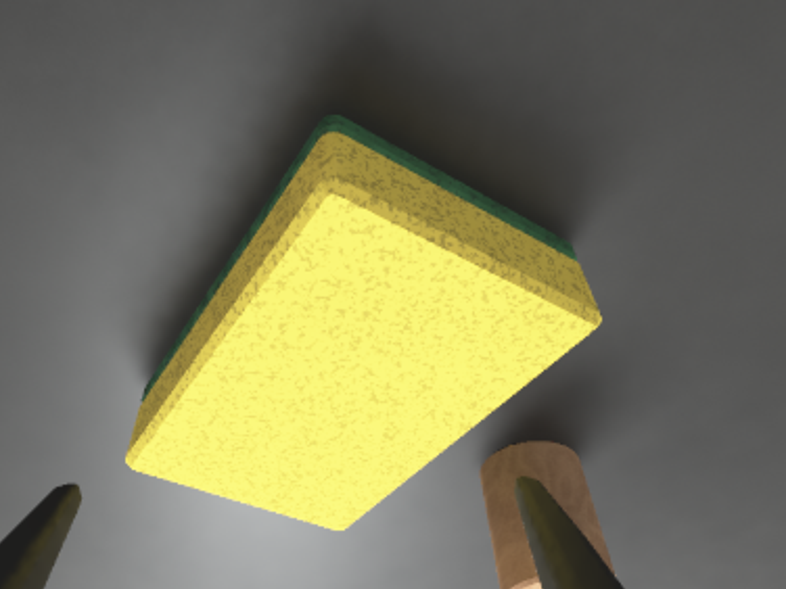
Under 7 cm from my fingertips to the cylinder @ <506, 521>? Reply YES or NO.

NO

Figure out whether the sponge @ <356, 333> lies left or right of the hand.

right

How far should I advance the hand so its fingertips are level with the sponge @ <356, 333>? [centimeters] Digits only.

1.8

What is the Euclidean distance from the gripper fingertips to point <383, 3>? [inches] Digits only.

3.8

